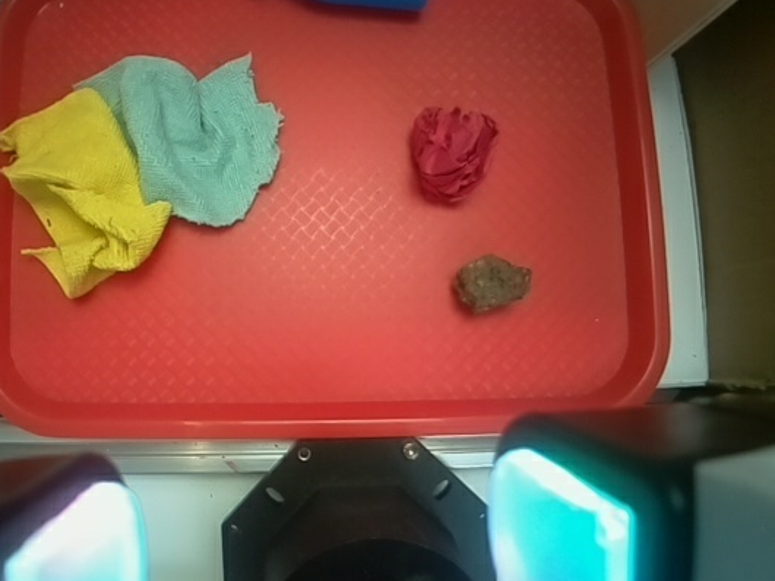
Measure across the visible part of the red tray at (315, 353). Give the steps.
Physical span ≈ 26.0 cm
Edge pixels: (319, 8), (319, 435)
Apparent span = 435 - 8 = 427 px
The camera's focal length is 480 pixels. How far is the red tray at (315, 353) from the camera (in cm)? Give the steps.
Depth = focal length · physical span / apparent span = 480 · 26.0 / 427 = 29.2 cm
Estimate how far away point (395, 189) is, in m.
0.288
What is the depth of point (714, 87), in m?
0.277
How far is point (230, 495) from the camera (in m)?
0.286
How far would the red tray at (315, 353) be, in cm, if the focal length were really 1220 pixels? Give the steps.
Depth = focal length · physical span / apparent span = 1220 · 26.0 / 427 = 74.3 cm
